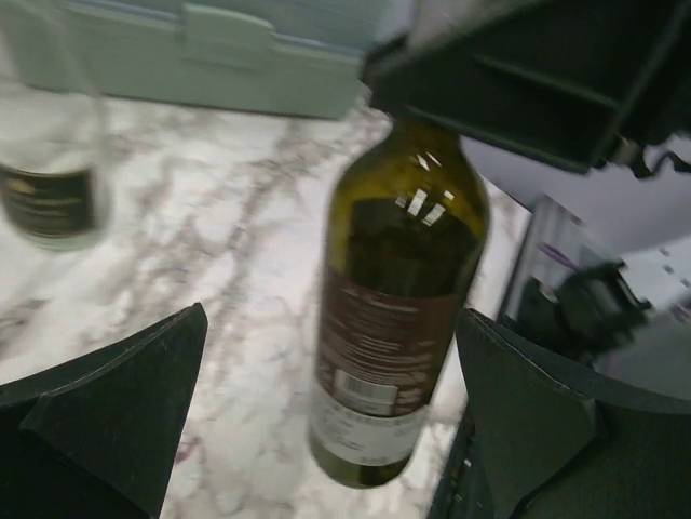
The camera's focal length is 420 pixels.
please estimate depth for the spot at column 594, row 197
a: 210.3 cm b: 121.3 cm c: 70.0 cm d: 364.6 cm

c

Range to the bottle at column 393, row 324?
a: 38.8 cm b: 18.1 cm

b

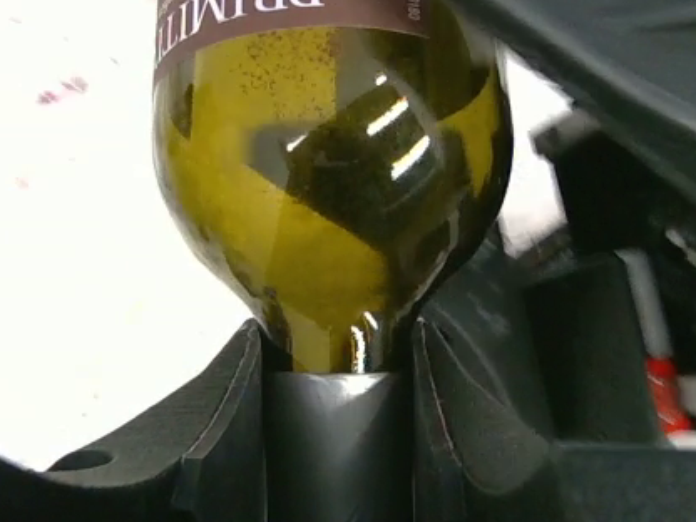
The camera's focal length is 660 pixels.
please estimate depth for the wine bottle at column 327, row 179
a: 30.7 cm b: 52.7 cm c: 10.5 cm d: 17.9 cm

c

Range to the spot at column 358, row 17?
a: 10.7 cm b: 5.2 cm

a

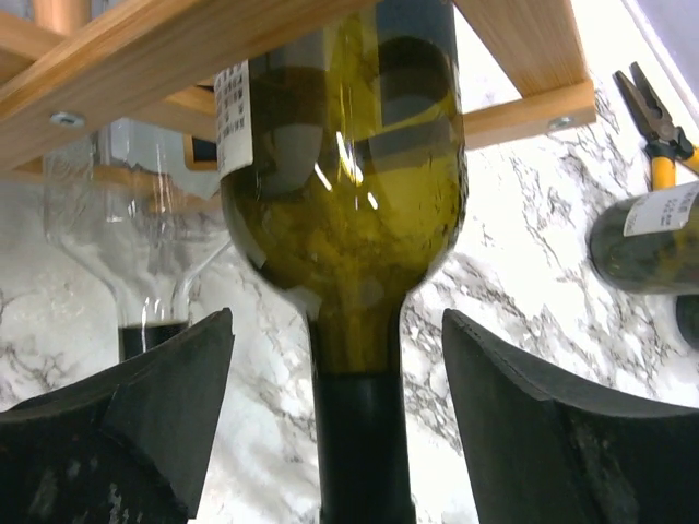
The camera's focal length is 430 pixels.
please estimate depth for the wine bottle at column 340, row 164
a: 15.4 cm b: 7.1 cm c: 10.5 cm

c

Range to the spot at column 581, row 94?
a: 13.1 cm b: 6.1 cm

a

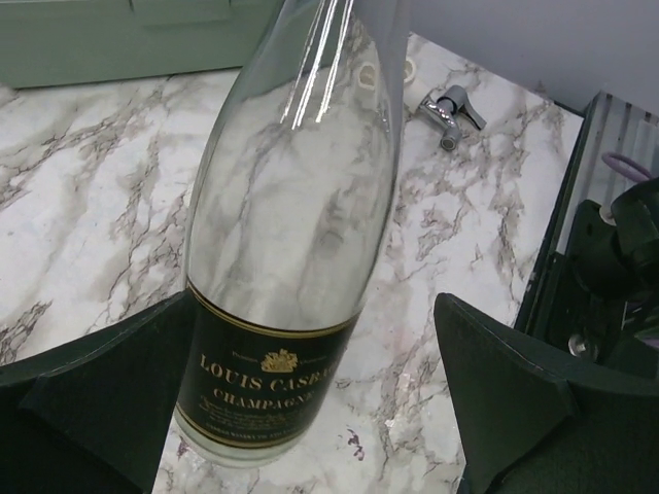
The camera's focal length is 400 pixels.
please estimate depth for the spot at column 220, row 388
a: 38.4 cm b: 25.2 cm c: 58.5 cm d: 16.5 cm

d

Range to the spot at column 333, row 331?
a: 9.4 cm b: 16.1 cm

b

